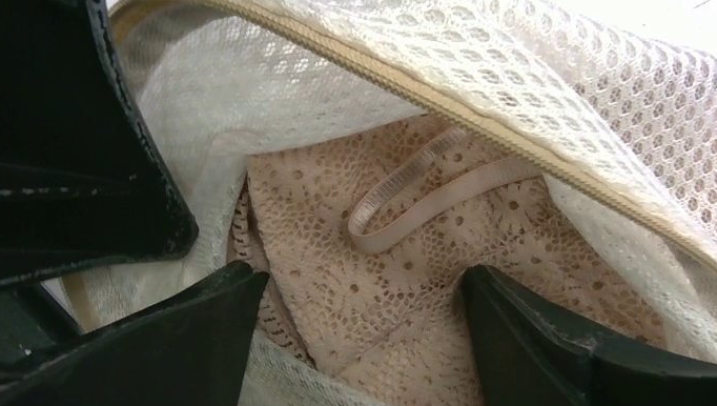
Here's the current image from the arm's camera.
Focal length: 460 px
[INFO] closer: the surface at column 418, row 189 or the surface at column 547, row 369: The surface at column 547, row 369
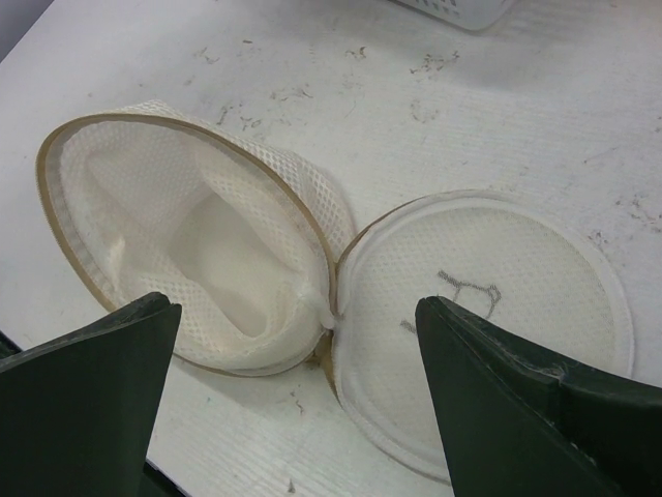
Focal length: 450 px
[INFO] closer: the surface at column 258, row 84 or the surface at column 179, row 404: The surface at column 179, row 404
